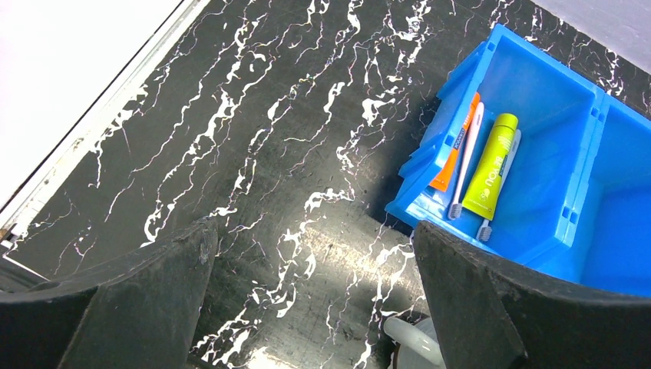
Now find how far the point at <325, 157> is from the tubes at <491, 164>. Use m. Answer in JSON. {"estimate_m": 0.219}
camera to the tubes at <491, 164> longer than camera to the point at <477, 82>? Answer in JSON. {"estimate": true}
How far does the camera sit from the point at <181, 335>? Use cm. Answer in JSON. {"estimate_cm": 11.2}
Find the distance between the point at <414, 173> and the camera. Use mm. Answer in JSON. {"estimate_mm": 373}
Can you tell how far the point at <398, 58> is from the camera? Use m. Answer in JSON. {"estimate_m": 0.475}
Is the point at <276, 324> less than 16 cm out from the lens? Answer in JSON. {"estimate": false}
